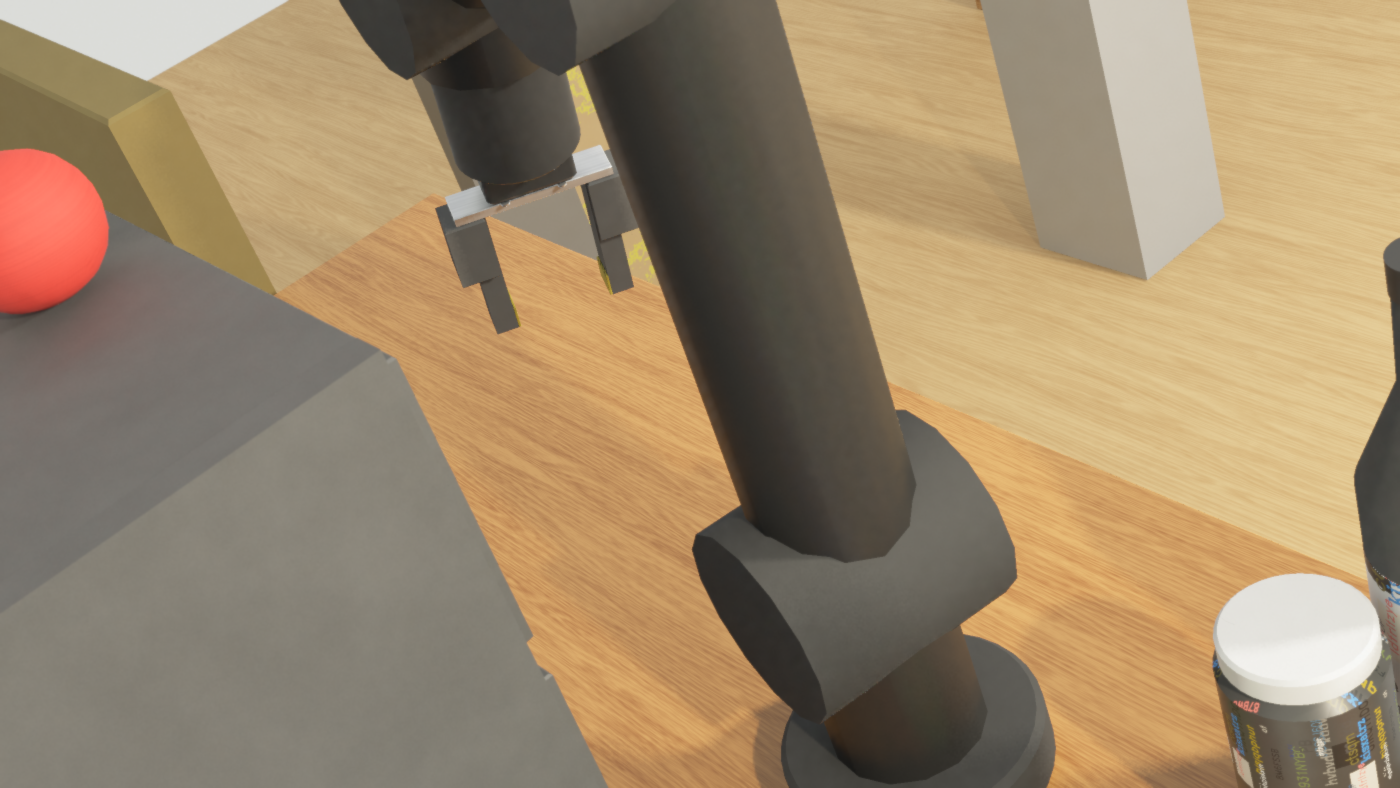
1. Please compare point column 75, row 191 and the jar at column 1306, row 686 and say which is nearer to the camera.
point column 75, row 191
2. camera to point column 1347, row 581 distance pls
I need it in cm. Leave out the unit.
101.1
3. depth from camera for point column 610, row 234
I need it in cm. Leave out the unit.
108.0
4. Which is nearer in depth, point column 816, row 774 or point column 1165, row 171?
point column 816, row 774
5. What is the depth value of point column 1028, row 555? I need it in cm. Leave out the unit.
110.7
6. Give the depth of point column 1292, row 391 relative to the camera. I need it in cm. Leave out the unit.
244.0
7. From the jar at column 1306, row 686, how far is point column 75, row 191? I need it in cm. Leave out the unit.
53.1
